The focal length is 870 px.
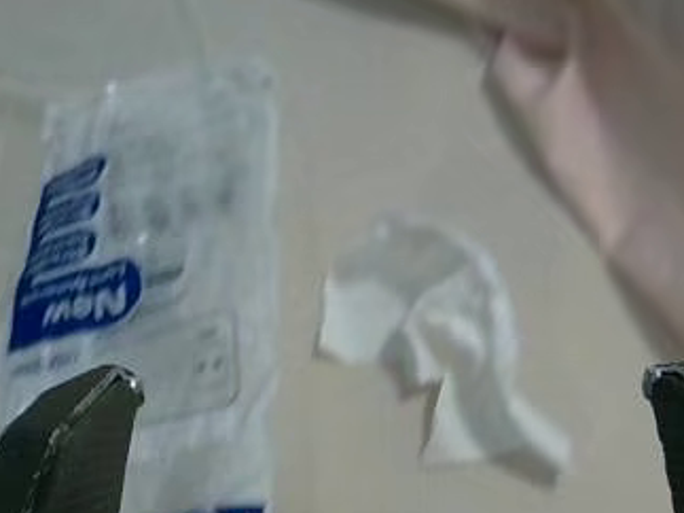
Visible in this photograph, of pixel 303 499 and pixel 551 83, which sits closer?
pixel 303 499

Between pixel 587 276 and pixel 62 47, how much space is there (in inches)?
16.09

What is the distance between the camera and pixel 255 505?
0.366 metres

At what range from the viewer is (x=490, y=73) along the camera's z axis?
0.473 m

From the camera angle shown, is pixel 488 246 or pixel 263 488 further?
pixel 488 246

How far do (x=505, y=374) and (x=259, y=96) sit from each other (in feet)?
0.809

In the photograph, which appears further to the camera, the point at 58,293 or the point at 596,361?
the point at 58,293

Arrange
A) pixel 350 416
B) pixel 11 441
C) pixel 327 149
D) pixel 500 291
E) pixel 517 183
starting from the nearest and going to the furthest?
1. pixel 11 441
2. pixel 500 291
3. pixel 350 416
4. pixel 517 183
5. pixel 327 149

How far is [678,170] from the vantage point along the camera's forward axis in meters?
0.378

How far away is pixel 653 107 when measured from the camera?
38.9 cm

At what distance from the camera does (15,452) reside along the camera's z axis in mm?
81

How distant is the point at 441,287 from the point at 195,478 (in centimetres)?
14.1

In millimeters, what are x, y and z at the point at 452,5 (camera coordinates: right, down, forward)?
(60, -137, 486)

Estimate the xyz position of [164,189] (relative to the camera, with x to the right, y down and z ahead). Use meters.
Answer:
(-0.101, -0.037, 0.492)

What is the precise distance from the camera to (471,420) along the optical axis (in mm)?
376

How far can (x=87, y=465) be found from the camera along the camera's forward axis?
0.294 feet

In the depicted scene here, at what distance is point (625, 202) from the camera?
40.1 cm

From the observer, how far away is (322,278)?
0.434 meters

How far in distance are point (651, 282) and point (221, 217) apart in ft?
0.725

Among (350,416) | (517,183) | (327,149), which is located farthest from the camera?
(327,149)

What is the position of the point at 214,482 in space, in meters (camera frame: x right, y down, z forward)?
(-0.057, 0.101, 0.382)

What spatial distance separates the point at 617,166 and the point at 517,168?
0.168 feet

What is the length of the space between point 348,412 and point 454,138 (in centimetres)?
15.8
